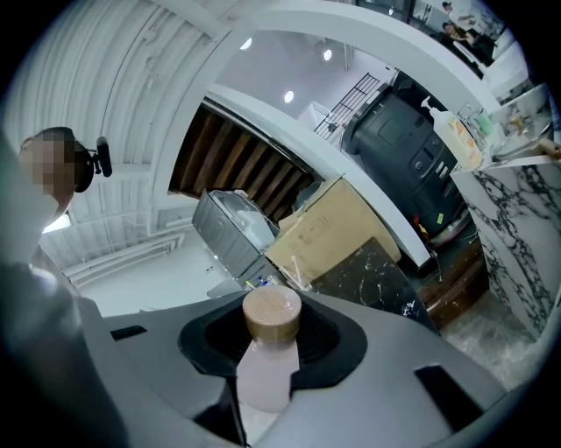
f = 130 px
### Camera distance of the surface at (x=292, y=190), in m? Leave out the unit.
2.54

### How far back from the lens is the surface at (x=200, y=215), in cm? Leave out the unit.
127

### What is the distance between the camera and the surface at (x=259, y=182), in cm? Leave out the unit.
215

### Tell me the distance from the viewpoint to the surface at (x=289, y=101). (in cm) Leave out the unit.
406

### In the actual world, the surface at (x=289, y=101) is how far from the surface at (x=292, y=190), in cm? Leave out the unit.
439

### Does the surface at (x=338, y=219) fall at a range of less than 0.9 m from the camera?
yes

